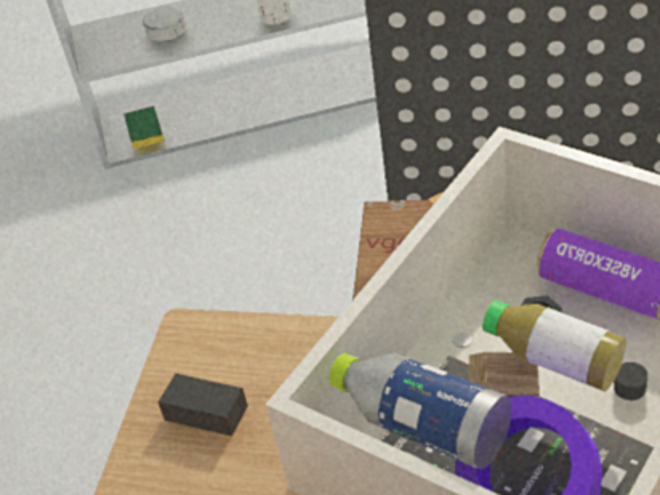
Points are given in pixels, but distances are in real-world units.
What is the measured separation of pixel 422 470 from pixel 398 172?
76.9 cm

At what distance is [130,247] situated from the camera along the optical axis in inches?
87.52

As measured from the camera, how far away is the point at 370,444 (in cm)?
84.7

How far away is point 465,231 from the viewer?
3.573 feet

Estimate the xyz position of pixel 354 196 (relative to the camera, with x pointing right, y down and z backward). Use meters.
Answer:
(0.051, -0.104, -2.253)

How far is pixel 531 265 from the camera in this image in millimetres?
1129

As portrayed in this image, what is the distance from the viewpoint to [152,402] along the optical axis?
1.06 m

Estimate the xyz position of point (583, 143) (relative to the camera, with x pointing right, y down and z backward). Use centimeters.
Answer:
(34.2, -14.0, -147.3)

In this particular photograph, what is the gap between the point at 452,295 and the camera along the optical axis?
1.11m

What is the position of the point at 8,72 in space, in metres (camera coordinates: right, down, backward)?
(-0.774, -0.421, -2.738)

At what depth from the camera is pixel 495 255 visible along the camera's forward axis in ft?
3.76

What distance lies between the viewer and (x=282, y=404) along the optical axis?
887mm

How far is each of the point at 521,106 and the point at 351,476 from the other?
708mm

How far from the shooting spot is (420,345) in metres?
1.07

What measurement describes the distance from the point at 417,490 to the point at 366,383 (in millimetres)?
93
